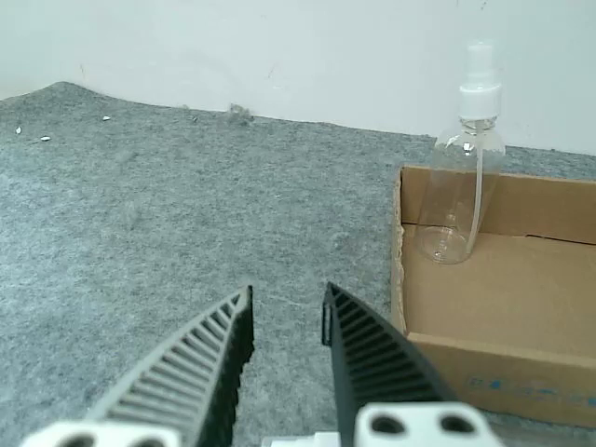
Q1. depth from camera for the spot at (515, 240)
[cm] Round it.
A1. 40

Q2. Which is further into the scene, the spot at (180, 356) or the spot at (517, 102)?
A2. spot at (517, 102)

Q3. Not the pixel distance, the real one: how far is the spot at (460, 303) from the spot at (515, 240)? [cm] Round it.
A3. 10

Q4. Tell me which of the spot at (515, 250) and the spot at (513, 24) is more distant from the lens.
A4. spot at (513, 24)

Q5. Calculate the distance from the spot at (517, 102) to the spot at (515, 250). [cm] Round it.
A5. 21

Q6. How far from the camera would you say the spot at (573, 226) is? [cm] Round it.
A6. 38

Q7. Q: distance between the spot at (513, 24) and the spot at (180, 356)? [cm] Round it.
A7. 51

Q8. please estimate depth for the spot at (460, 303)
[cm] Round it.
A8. 35

